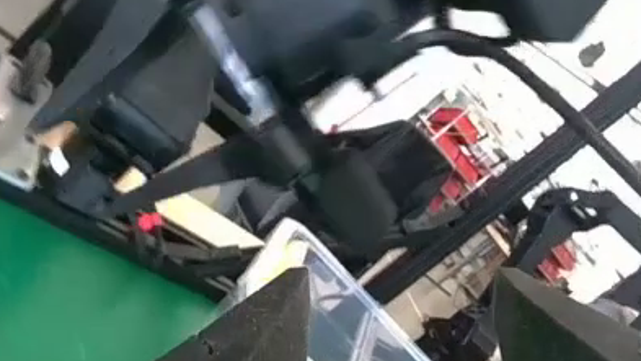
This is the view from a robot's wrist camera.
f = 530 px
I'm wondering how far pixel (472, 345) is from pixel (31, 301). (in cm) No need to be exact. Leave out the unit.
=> 58
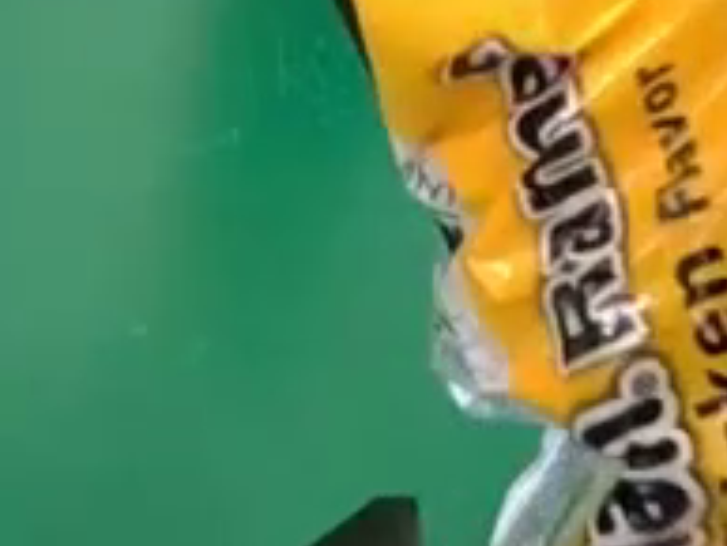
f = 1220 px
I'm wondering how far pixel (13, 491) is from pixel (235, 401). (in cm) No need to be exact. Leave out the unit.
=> 6
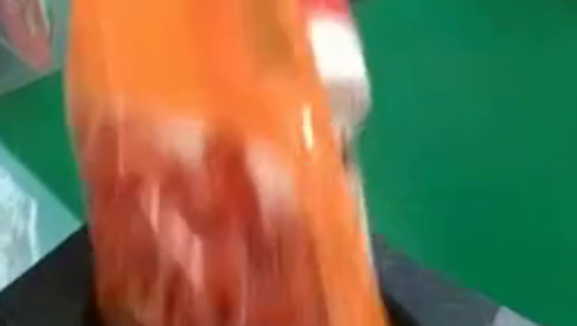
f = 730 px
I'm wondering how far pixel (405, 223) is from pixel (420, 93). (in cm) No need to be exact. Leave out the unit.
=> 8
